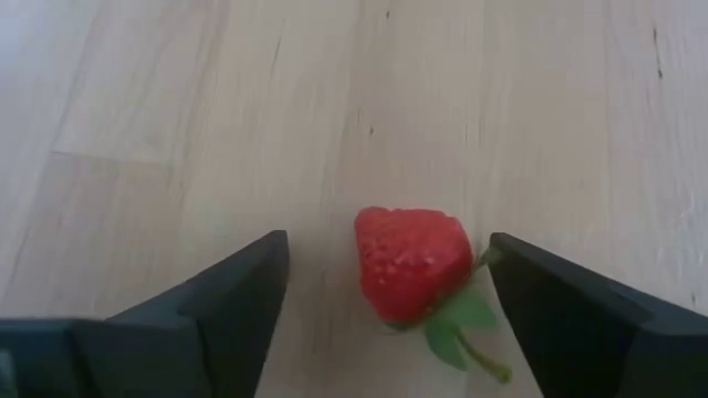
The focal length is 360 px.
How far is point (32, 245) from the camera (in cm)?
11.2
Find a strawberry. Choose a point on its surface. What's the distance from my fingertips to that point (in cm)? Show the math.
Where the fingertips would meet: pixel (388, 257), depth ≈ 10.9 cm
Strawberry: pixel (412, 241), depth ≈ 9.7 cm
Ahead = object depth - fingertip depth = 9.7 - 10.9 = -1.2 cm
Right of the fingertips ≈ 0.5 cm
Down from the fingertips ≈ -0.6 cm
Total distance = √(ahead² + right² + down²) = √((-1.2)² + 0.5² + (-0.6)²) = 1.4 cm
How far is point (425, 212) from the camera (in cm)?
10.7
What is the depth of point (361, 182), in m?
0.12
